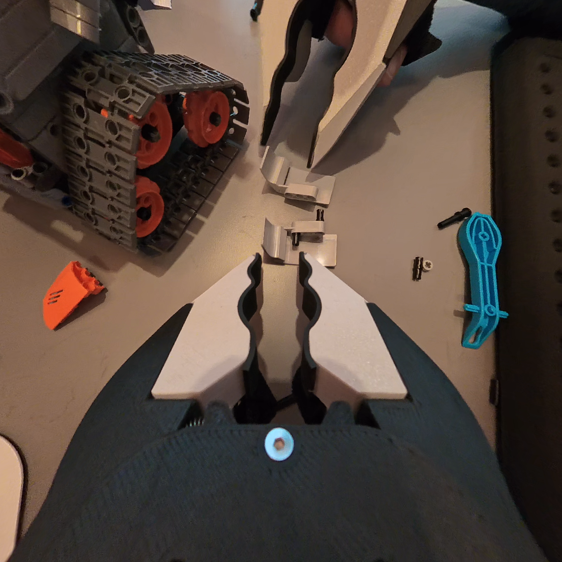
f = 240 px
Which sits further from the lens, the spot at pixel <490, 183> or the black peg at <296, 238>?
Farther: the spot at pixel <490, 183>

Which sits further from the lens, the orange wedge at <71, 293> or the spot at pixel <118, 112>?
Farther: the orange wedge at <71, 293>

Which sits further from the lens, the spot at pixel <488, 42> or the spot at pixel <560, 185>?
Farther: the spot at pixel <488, 42>

Which sits further from the lens, the spot at pixel <327, 161> or the spot at pixel <79, 431>?
Farther: the spot at pixel <327, 161>

